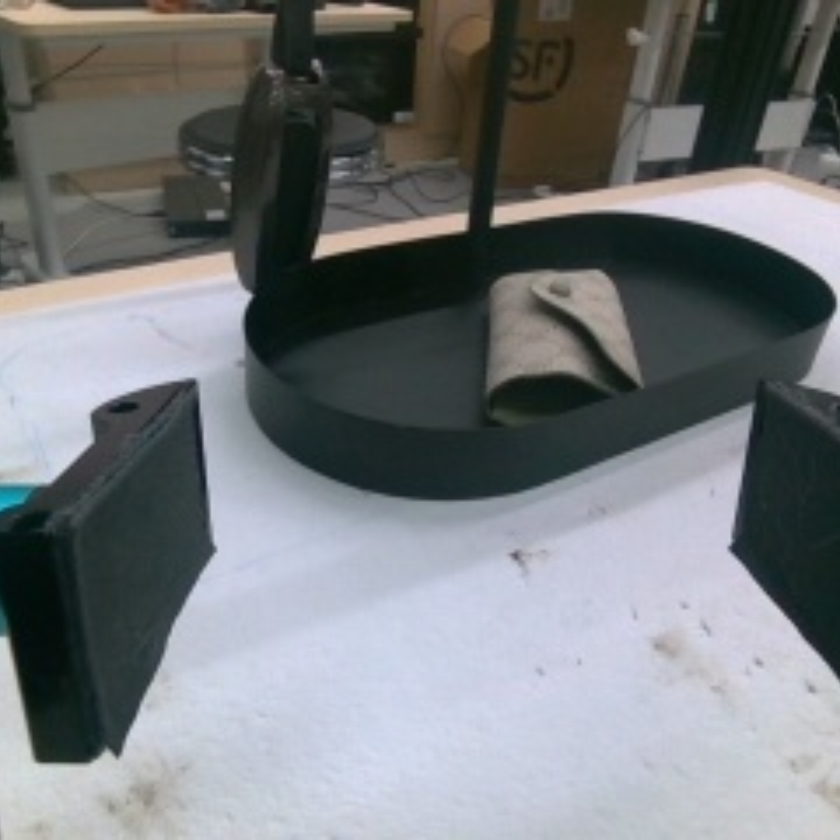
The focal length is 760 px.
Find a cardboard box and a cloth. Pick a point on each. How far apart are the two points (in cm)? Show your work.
Cardboard box: at (565, 71), depth ≈ 252.9 cm
Cloth: at (558, 341), depth ≈ 30.2 cm
Gap in the image plane ≈ 122.7 cm
Depth gap = 252.9 - 30.2 = 222.7 cm
Distance = sqrt(gap in the image plane^2 + depth gap^2) = sqrt(122.7^2 + 222.7^2) = 254.3 cm
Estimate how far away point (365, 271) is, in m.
0.371
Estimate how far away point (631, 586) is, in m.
0.235
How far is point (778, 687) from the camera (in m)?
0.207
